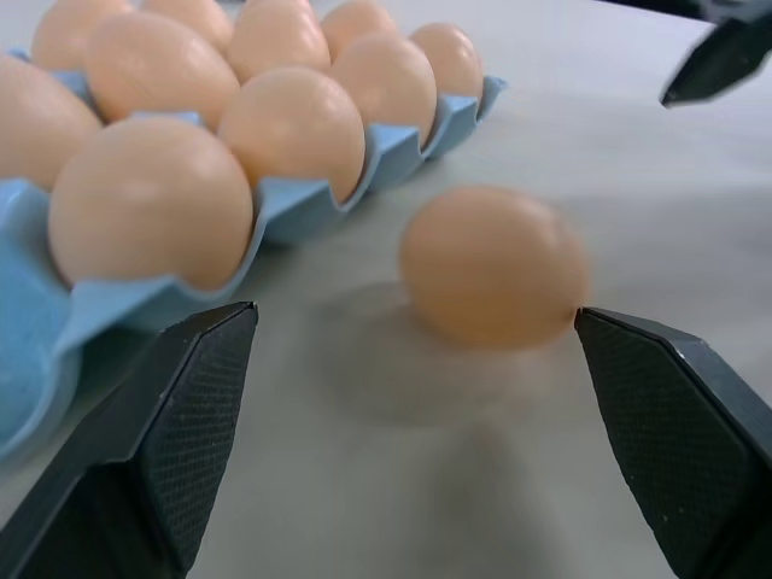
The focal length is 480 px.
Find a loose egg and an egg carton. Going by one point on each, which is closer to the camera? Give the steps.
Loose egg: pixel (492, 264), depth ≈ 10.6 cm
Egg carton: pixel (397, 145), depth ≈ 16.1 cm
Depths: 10.6 < 16.1
Closer to the camera: loose egg
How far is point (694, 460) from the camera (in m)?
0.07
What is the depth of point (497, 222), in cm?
10.8
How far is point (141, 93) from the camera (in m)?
0.15
